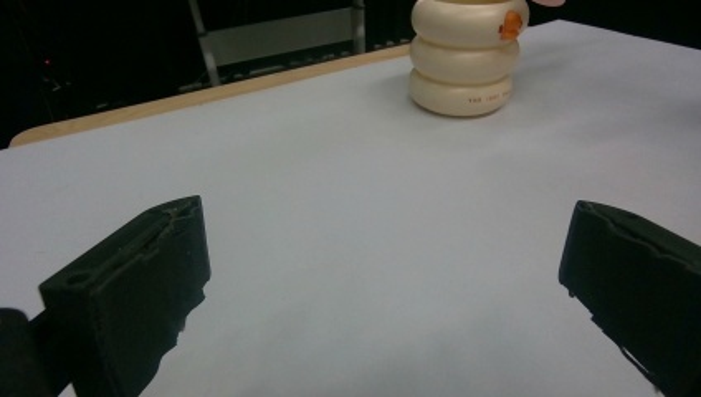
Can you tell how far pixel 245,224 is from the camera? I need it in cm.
approx. 24.6 centimeters
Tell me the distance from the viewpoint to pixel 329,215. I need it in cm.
approx. 24.9 centimeters
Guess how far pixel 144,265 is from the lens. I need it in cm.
approx. 6.4 centimeters
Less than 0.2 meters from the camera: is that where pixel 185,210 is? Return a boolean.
true
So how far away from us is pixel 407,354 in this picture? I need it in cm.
approx. 17.1 centimeters
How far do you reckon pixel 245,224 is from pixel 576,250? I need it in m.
approx. 0.205 meters
